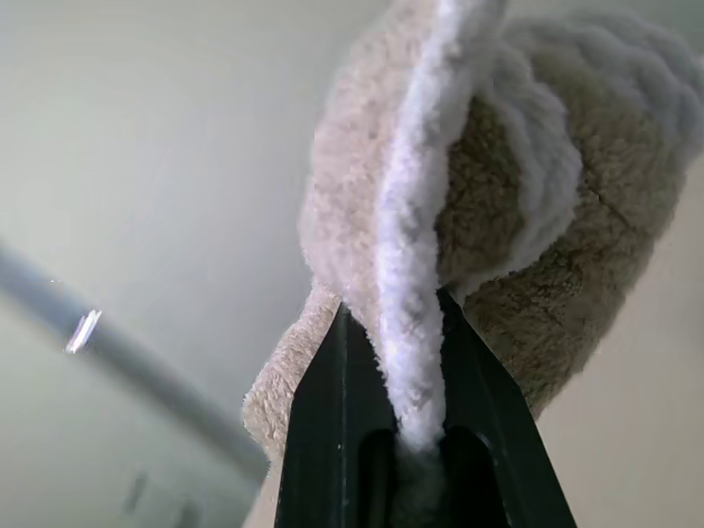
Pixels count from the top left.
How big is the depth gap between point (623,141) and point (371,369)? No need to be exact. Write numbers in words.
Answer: one inch
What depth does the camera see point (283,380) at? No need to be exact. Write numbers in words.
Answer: four inches
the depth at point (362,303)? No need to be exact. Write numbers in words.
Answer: three inches
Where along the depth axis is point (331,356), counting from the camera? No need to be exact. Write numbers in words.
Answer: three inches
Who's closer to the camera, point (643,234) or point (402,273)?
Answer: point (402,273)
